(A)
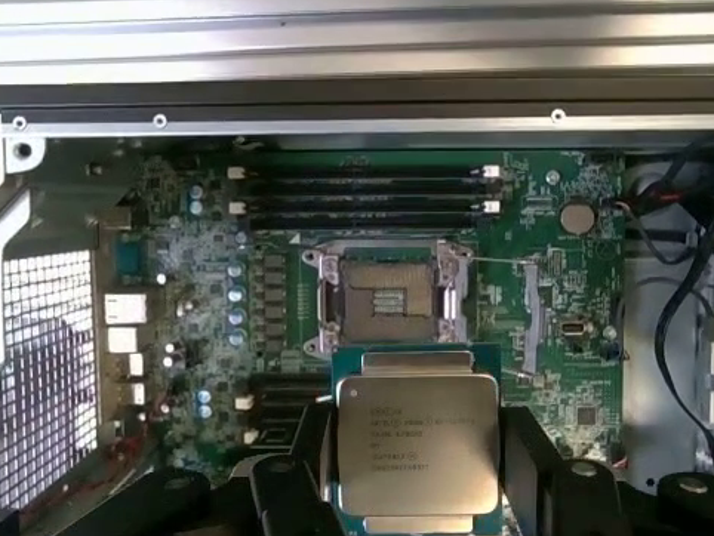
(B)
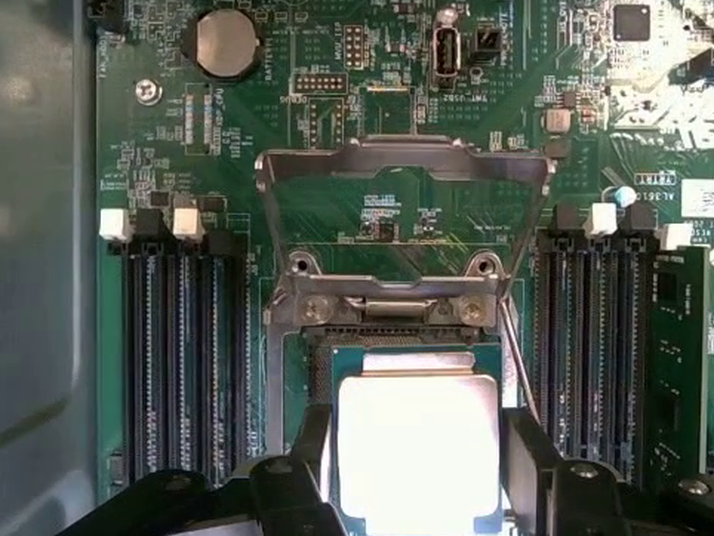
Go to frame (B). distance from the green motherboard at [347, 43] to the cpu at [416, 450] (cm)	12
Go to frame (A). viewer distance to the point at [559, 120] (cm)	20
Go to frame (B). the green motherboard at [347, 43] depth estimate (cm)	17
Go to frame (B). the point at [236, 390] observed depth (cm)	18
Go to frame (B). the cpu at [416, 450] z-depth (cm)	14
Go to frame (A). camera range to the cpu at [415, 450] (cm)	14
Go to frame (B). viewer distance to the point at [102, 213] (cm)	16
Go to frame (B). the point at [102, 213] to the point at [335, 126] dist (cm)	7
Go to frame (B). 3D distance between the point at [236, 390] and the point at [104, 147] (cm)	8
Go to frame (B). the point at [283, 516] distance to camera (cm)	9
